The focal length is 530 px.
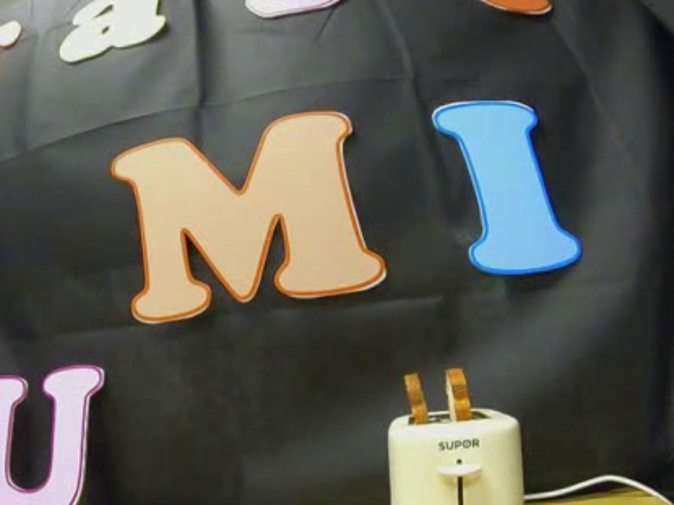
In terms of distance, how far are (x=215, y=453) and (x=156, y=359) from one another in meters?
0.192

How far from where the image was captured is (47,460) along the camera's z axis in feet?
2.343

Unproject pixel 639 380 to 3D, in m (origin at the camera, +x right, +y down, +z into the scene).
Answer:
(0.445, 0.169, 0.649)

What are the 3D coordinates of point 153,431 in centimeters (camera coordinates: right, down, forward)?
(-28.4, 30.8, 72.5)

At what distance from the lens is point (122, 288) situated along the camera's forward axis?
794mm

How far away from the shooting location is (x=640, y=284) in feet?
2.237

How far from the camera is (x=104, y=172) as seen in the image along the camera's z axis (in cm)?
86.6

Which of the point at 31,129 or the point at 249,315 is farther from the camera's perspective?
the point at 31,129

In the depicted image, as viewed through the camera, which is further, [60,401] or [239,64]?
[239,64]

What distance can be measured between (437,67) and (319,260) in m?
0.453

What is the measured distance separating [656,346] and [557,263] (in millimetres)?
201

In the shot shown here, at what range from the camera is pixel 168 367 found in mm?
752

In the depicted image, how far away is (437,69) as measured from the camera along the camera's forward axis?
860 millimetres

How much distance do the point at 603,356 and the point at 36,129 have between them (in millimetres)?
1112

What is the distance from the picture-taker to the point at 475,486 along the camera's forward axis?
0.404m

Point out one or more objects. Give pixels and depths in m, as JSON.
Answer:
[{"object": "cream toaster", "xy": [455, 494], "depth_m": 0.405}]

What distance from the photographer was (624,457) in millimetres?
625
